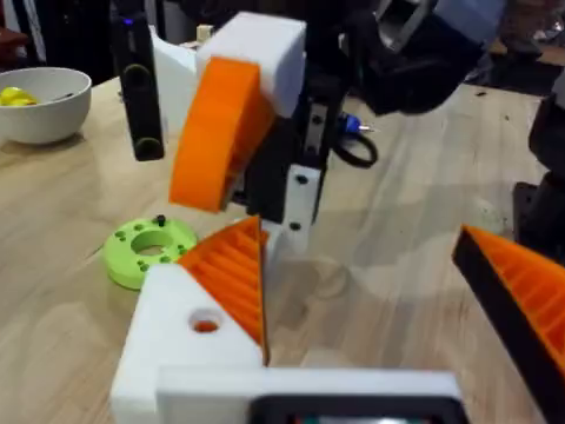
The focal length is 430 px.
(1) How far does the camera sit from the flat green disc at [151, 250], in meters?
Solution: 0.42 m
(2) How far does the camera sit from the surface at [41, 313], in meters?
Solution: 0.35 m
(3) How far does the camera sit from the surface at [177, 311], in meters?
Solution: 0.13 m
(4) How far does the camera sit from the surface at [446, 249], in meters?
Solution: 0.46 m
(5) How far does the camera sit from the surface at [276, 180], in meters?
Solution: 0.26 m
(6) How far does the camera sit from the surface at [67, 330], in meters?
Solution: 0.34 m
